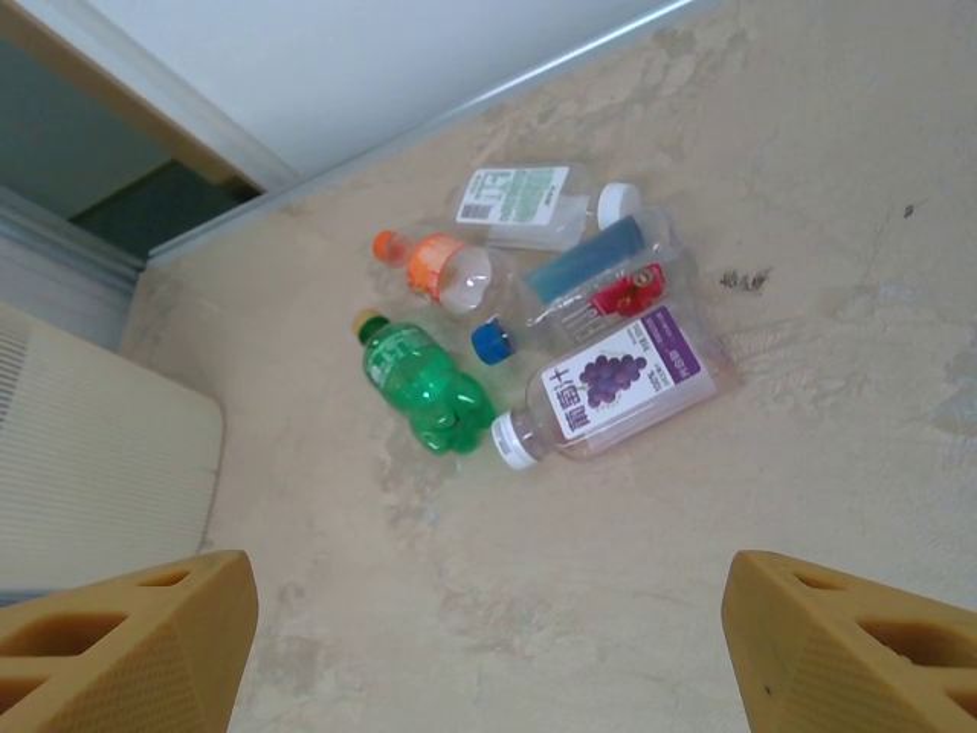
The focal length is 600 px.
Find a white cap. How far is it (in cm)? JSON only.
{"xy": [619, 202], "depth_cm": 42.8}
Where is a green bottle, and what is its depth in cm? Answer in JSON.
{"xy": [446, 405], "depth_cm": 42.7}
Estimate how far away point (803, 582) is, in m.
0.079
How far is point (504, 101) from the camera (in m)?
0.597
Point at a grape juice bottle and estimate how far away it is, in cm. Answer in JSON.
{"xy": [660, 362], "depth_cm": 36.6}
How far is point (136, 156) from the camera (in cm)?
284.3
